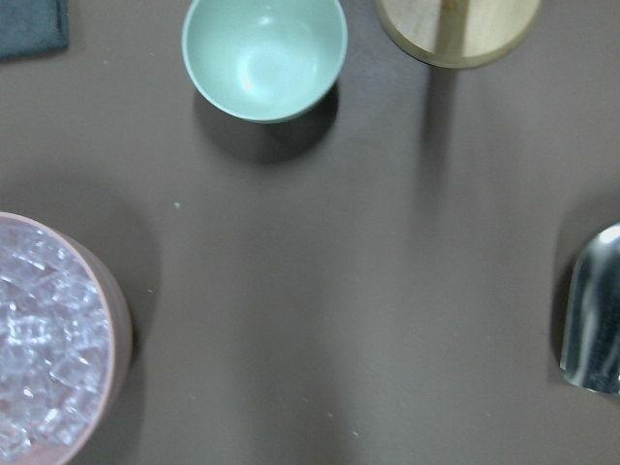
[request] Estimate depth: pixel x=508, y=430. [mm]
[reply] Maybe 376 mm.
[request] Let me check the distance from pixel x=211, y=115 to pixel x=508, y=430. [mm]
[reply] About 380 mm, straight-line.
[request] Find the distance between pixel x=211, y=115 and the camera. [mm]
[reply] Estimated at 418 mm.
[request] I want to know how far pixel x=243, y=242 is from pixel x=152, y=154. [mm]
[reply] Around 121 mm.
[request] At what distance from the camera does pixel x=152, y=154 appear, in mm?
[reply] Depth: 420 mm.
